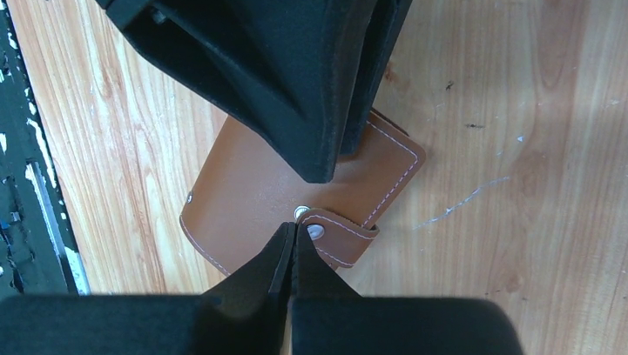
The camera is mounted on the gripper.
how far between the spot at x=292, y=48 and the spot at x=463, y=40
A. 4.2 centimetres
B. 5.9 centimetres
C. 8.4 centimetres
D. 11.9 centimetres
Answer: C
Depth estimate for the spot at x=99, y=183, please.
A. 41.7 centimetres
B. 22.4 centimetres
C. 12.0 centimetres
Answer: B
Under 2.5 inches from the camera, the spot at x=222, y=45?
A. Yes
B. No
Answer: B
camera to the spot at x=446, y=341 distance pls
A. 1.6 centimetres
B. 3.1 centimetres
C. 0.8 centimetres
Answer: B
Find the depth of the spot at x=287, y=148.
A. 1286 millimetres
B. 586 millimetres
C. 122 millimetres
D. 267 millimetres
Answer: C
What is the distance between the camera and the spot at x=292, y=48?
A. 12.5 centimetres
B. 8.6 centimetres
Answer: B
